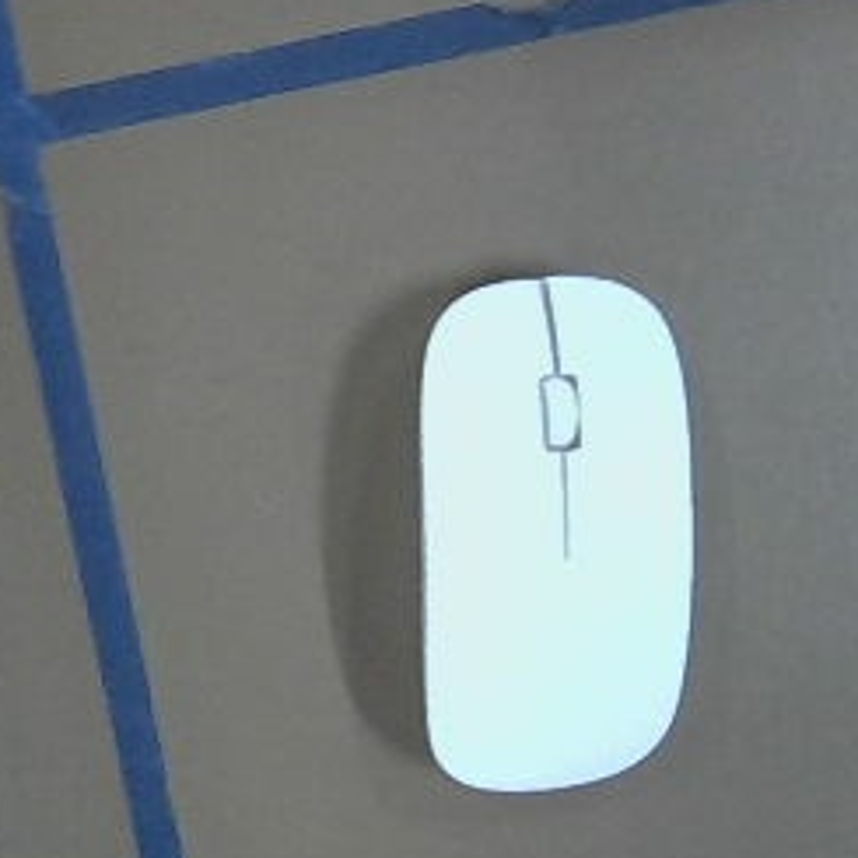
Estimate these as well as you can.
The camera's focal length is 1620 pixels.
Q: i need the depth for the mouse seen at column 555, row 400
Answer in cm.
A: 33.6 centimetres
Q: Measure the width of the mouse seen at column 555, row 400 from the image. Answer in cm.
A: 5.8 centimetres
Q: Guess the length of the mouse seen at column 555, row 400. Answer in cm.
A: 11.2 centimetres
